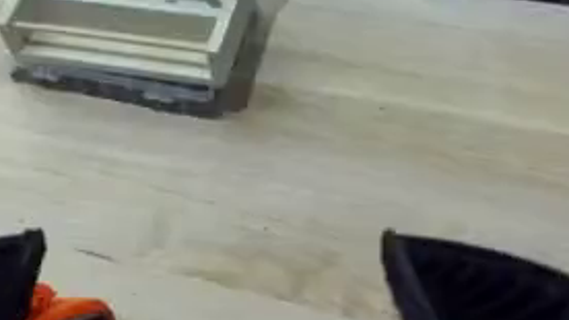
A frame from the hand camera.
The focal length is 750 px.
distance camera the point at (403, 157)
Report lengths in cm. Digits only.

58.0

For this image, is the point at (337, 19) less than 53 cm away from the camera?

No.

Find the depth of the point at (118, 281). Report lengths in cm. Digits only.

53.1

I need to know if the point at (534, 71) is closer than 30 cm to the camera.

No.

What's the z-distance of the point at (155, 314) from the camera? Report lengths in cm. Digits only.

51.6

